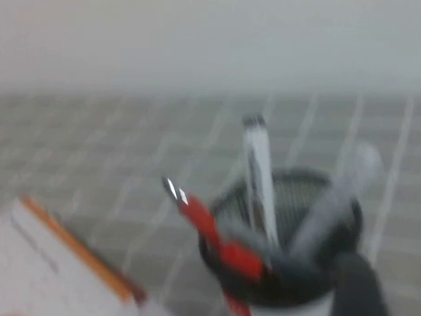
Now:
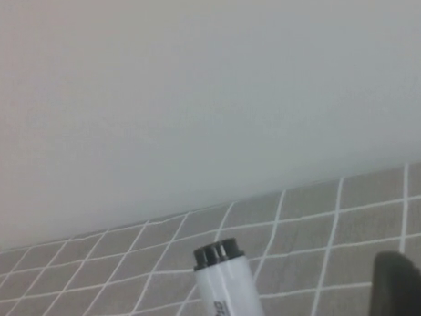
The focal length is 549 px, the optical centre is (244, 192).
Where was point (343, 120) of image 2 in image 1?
[327, 52]
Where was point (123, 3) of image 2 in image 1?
out of view
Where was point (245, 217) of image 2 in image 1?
[240, 109]
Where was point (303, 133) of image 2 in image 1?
[296, 55]
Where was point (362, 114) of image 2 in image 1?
[341, 51]
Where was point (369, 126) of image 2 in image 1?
[344, 60]
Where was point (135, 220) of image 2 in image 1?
[151, 94]
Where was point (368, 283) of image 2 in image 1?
[318, 168]
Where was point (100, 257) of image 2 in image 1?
[122, 117]
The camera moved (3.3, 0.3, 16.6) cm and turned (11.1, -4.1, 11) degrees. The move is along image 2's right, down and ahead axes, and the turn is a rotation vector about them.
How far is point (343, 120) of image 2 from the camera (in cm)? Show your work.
Match in image 1: (327, 52)
Lens distortion: small
With the camera's turn undone = (327, 52) rotated by (-11.1, 4.1, -11) degrees = (346, 143)
Parallax in y = 143 - 120 = 23 px
Pixels from centre = 143 - 192 = -49 px
Depth = (focal length * move down - pixels from centre * move ahead) / parallax = (549 * 0.3 - (-49) * 16.6) / 23 = (164.7 - (-813.4)) / 23 = 978.1 / 23 = 42.5 cm
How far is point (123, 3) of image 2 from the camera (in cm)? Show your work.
Match in image 1: out of view, so can't triangulate
Estimated depth ≈ 41.0 cm
